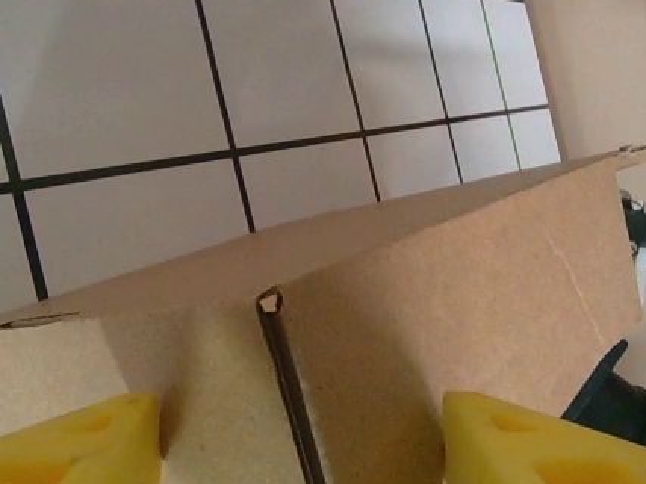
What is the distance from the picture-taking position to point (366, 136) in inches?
13.66

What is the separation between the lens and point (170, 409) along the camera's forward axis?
0.089 meters

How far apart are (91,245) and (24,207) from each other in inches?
1.08

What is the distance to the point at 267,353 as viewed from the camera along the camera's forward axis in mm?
75

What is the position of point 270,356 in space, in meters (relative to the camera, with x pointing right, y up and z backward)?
(-0.007, -0.014, -0.075)

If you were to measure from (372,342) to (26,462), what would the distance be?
0.047m

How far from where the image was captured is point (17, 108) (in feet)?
0.652

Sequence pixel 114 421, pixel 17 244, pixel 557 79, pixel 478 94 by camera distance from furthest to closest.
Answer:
pixel 557 79
pixel 478 94
pixel 17 244
pixel 114 421

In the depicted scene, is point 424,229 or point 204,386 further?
point 424,229

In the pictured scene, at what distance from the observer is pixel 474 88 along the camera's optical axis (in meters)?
0.454

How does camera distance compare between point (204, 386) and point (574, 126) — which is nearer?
point (204, 386)

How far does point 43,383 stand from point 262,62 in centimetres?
20.8

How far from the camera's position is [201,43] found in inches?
10.34

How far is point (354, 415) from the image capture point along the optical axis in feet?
0.271

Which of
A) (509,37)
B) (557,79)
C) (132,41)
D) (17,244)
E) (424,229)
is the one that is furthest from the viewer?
(557,79)

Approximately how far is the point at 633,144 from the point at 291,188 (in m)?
0.409

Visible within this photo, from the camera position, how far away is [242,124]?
0.276m

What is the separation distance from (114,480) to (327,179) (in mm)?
254

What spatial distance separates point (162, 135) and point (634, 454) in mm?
208

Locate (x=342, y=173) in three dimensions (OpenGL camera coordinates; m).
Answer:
(0.011, 0.038, -0.327)

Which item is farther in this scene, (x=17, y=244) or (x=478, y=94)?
(x=478, y=94)

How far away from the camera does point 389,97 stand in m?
0.369

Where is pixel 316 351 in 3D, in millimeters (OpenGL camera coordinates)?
(-1, -14, -79)
